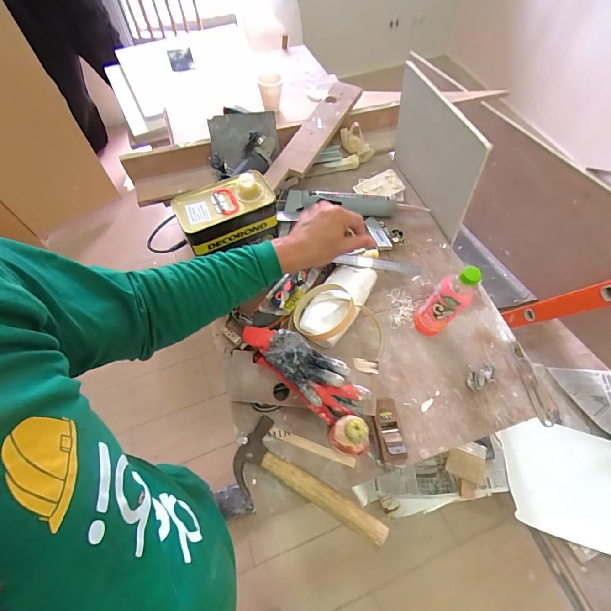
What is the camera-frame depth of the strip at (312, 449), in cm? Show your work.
Opposite edges: (269, 430), (356, 463)
Actual size parallel to the image plane ≈ 17.1 cm
Size in the image = sqrt((356 - 269)^2 + (463 - 430)^2) = 93 px
Focal length ≈ 350 px
Distance from the camera = focal length * actual size / size in the image = 350 * 17.1 / 93 = 64.4 cm
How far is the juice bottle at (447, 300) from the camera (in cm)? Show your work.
Opposite edges: (476, 266), (421, 334)
Actual size parallel to the image plane ≈ 16.5 cm
Size in the image = sqrt((476 - 421)^2 + (334 - 266)^2) = 87 px
Distance from the camera = focal length * actual size / size in the image = 350 * 16.5 / 87 = 66.4 cm
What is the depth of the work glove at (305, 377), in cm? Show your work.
Opposite edges: (248, 325), (351, 415)
Actual size parallel to the image plane ≈ 24.8 cm
Size in the image = sqrt((351 - 248)^2 + (415 - 325)^2) = 137 px
Distance from the camera = focal length * actual size / size in the image = 350 * 24.8 / 137 = 63.4 cm
